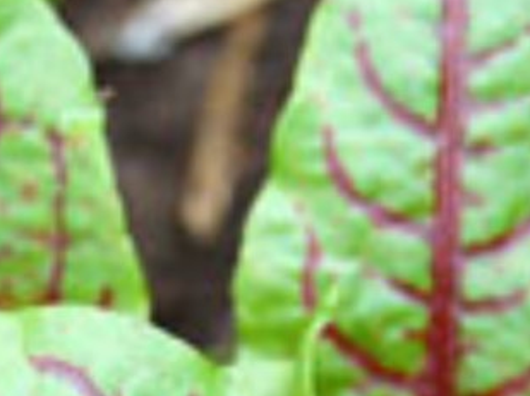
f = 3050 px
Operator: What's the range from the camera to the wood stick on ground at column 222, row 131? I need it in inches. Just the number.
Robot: 16
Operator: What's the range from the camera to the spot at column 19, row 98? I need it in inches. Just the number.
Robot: 11
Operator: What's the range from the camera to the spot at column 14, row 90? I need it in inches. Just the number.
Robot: 11
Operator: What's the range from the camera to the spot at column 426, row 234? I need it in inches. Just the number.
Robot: 11
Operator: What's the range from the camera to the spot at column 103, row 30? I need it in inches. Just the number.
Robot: 16
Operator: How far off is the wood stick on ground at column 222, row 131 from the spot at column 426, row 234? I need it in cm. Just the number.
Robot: 11
